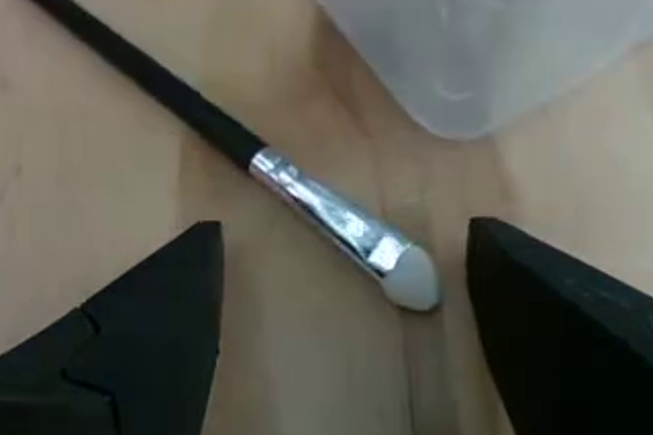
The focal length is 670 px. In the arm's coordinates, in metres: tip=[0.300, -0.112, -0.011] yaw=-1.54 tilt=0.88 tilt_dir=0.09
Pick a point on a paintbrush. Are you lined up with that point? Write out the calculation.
Paintbrush: at (382, 250)
Going straight down, the gripper lands at: (358, 263)
Gap right in the picture ≈ 0.004 m
Gap up in the picture ≈ 0.003 m
Picture right, in the arm's axes = (cos(yaw), sin(yaw)) = (cos(-1.54), sin(-1.54)) = (0.031, -1.000)
Picture up, in the arm's axes = (-sin(yaw), cos(yaw)) = (1.000, 0.031)
Move = gap right × picture right + gap up × picture up = 0.004 × (0.031, -1.000) + 0.003 × (1.000, 0.031) = (0.003, -0.004) m
Goal = tip + move = (0.300, -0.112) + (0.003, -0.004) = (0.303, -0.116) m
Distance to move = √(0.003² + (-0.004)²) = 0.005 m
Lined up (within 0.02 m)? 0.005 < 0.02, so yes
